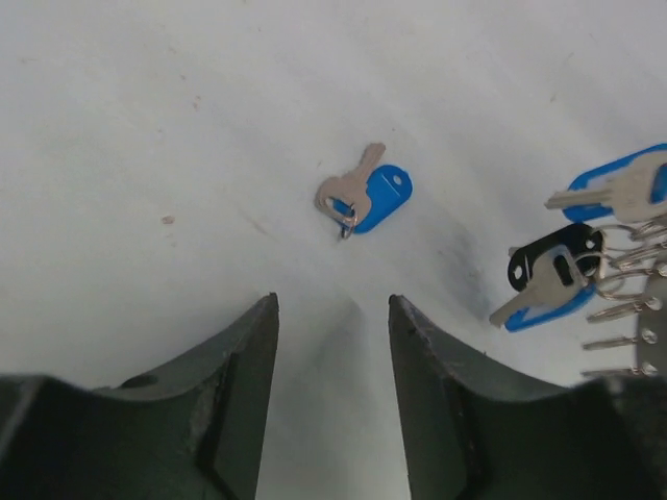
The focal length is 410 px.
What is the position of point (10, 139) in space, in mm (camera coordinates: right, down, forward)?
(-122, -43, 151)

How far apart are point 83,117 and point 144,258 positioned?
0.213 feet

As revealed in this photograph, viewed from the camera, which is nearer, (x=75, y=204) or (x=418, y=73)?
(x=75, y=204)

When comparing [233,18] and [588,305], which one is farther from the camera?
[588,305]

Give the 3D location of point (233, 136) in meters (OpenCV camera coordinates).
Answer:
(-0.047, -0.053, 0.183)

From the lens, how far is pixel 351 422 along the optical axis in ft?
0.530

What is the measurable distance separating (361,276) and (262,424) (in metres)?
0.084

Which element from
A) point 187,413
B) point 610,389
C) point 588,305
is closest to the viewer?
point 610,389

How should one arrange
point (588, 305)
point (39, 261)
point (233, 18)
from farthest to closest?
point (588, 305) > point (233, 18) > point (39, 261)

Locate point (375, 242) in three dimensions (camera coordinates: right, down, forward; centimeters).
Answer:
(1.8, -0.5, 19.1)

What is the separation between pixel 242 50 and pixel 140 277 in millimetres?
123

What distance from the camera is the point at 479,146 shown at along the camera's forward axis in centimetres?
23.7

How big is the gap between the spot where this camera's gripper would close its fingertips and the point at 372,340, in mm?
37

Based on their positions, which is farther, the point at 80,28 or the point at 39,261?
the point at 80,28

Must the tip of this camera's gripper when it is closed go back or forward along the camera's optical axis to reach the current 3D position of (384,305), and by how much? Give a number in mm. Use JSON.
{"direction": "forward", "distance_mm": 33}

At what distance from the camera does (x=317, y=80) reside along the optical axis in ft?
0.689

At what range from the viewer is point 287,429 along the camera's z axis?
152 millimetres

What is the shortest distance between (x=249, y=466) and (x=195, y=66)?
17.1cm

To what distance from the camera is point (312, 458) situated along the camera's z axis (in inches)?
5.98

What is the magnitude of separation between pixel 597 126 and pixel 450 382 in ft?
0.952

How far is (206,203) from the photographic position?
169 mm

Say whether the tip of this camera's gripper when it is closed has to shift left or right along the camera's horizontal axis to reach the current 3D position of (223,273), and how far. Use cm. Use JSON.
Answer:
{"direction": "left", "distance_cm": 4.3}

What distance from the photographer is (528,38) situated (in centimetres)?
29.0

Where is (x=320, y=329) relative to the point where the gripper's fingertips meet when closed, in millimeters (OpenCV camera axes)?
(-5, 14, 20)

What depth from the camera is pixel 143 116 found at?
17.2cm

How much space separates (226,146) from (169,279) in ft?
0.213

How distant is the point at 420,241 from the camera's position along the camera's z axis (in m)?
0.201
